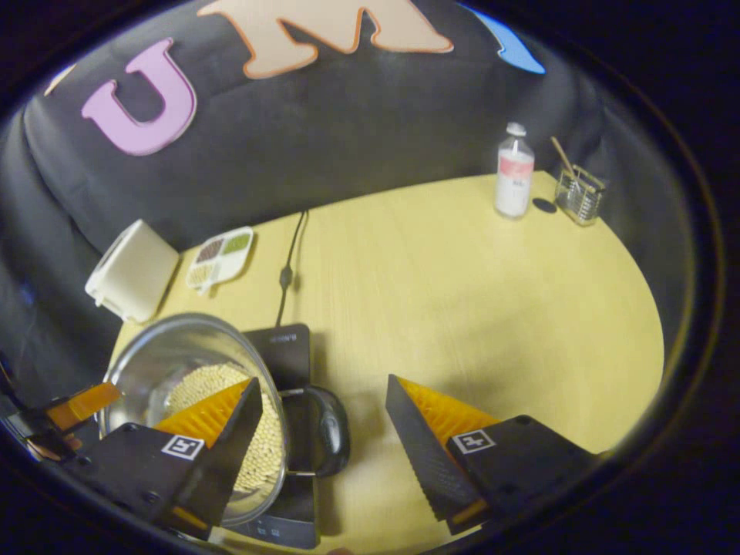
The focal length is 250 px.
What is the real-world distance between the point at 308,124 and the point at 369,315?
0.36 meters

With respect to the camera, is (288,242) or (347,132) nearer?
(347,132)

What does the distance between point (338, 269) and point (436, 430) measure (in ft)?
1.05

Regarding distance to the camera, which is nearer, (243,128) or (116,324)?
(243,128)

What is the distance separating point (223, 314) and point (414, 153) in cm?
48.8

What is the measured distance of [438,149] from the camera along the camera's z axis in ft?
1.39

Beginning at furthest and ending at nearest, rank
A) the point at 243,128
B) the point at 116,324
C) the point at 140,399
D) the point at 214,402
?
the point at 116,324 > the point at 243,128 > the point at 140,399 > the point at 214,402

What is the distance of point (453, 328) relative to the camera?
28.6 centimetres

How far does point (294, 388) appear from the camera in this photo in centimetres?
21.1

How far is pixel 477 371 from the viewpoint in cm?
24.4

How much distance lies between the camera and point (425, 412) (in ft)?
0.34

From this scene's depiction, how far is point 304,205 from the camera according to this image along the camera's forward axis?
0.49 meters

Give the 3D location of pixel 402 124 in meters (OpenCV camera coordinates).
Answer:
(0.075, -0.310, 0.368)

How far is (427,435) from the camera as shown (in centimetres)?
8.5

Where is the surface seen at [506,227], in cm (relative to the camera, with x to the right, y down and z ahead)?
(24.2, -9.7, 37.9)

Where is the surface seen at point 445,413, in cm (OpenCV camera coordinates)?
(4.1, 7.4, 10.2)

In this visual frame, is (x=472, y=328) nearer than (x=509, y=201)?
Yes

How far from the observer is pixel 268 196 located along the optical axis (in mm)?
450

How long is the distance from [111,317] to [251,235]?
51.6cm

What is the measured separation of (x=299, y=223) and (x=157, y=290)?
0.35 meters

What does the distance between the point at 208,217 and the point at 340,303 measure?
0.38 m

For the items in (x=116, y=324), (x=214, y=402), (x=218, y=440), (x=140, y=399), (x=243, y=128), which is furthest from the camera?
(x=116, y=324)

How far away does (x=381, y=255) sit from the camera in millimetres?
387
